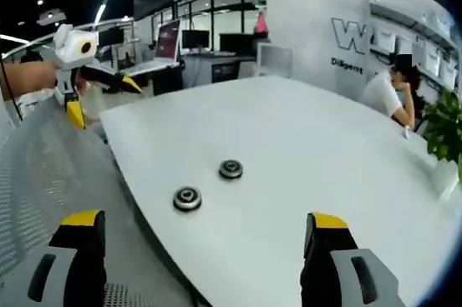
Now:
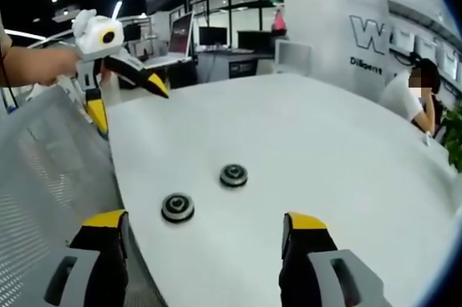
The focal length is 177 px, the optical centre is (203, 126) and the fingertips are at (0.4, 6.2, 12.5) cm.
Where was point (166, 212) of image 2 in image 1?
[178, 202]
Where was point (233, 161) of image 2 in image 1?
[230, 157]
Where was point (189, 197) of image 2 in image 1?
[197, 189]
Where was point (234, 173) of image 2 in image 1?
[231, 168]
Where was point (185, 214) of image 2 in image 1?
[194, 204]
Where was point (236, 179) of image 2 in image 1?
[233, 172]
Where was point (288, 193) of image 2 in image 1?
[284, 186]
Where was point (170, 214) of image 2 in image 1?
[182, 204]
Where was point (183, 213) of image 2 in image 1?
[192, 204]
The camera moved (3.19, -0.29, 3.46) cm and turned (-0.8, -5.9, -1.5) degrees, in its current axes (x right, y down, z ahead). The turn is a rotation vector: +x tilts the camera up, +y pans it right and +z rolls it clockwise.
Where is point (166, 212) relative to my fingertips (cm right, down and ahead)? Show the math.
In image 1: (178, 202)
Lens distortion: large, but it mostly cancels out here
With the camera's turn undone = (178, 202) rotated by (0.8, 5.9, 1.5) degrees = (195, 198)
Disparity in x = 195 − 166 = 29 px
Pixels from centre = 195 − 203 = -8 px
Depth = (focal length × move right − pixels from centre × move ahead) ÷ disparity = (177 × 3.19 − (-8) × 3.46) ÷ 29 = (564.63 − (-27.68)) ÷ 29 = 592.31 ÷ 29 = 20.4 cm
Right of the camera ≈ -4.6 cm
Down from the camera ≈ 10.9 cm
From the fingertips = (right, down, depth) − fingertips = (-4.6, 10.9, 20.4) − (0.4, 6.2, 12.5) = (-5.0, 4.7, 7.9) cm
Is that point where the fingertips would close? no
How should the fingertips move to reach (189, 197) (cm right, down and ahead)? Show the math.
In image 1: (197, 189)
Lens distortion: small
With the camera's turn undone = (197, 189) rotated by (0.8, 5.9, 1.5) degrees = (214, 186)
Disparity in x = 214 − 189 = 25 px
Pixels from centre = 214 − 203 = 11 px
Depth = (focal length × move right − pixels from centre × move ahead) ÷ disparity = (177 × 3.19 − 11 × 3.46) ÷ 25 = (564.63 − 38.06) ÷ 25 = 526.57 ÷ 25 = 21.1 cm
Right of the camera ≈ -1.8 cm
Down from the camera ≈ 8.9 cm
From the fingertips = (right, down, depth) − fingertips = (-1.8, 8.9, 21.1) − (0.4, 6.2, 12.5) = (-2.2, 2.7, 8.6) cm
Is that point where the fingertips would close? no
